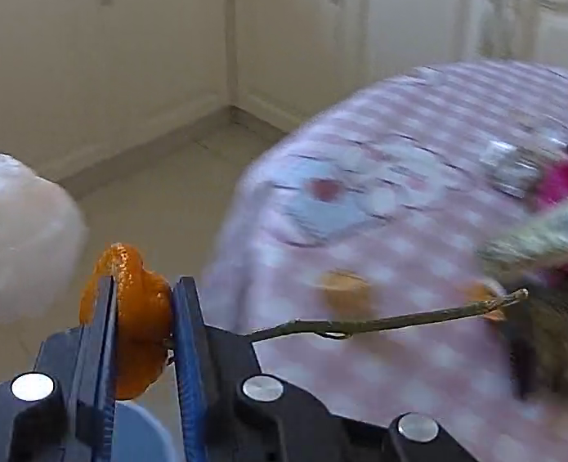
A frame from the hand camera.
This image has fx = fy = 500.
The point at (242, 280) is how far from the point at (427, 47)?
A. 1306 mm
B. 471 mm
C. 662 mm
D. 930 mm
D.
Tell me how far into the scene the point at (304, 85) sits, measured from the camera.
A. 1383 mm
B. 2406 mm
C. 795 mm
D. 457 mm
A.
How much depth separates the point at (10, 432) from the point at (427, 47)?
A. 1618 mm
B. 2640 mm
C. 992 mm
C.
